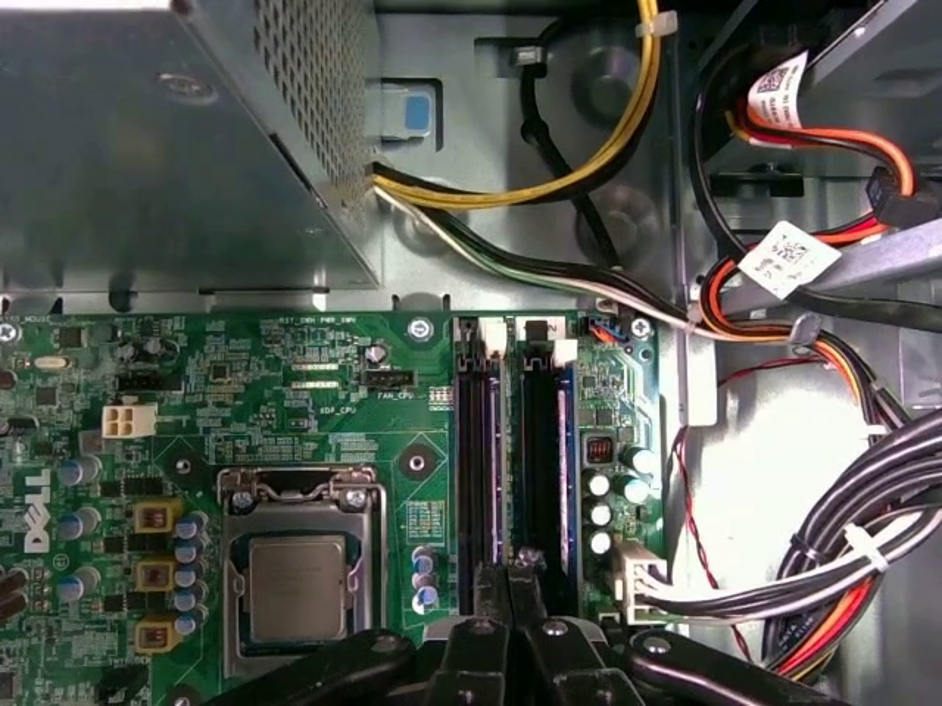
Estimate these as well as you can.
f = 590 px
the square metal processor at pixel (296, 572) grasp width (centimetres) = 3.0
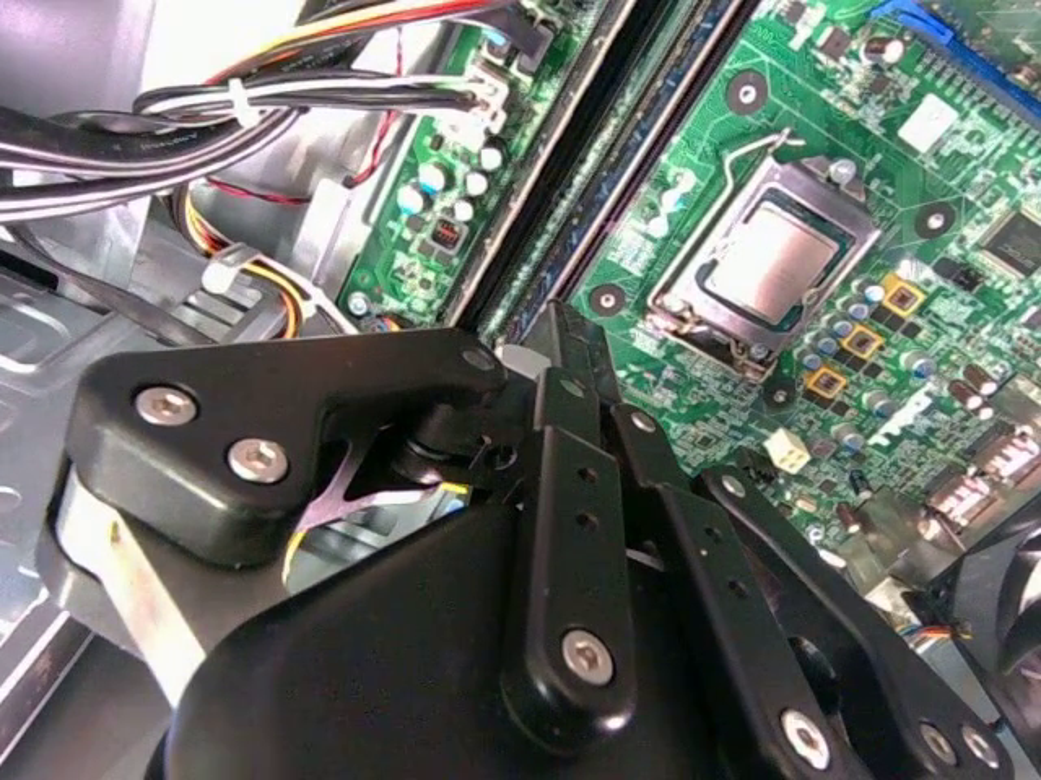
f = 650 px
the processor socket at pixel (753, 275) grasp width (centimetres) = 6.6
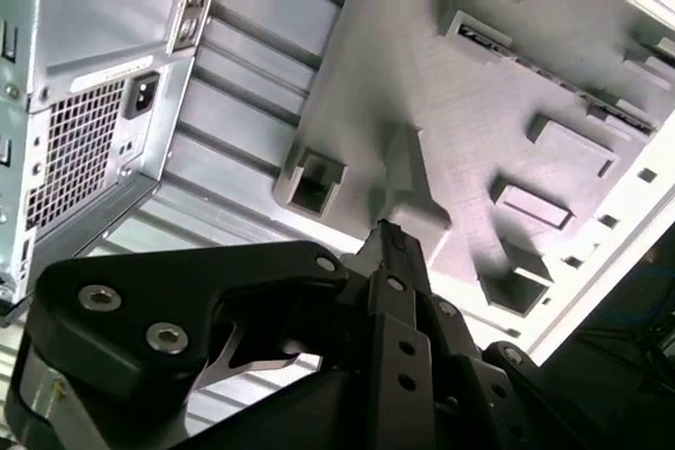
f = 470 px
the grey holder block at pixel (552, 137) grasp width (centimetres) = 1.7
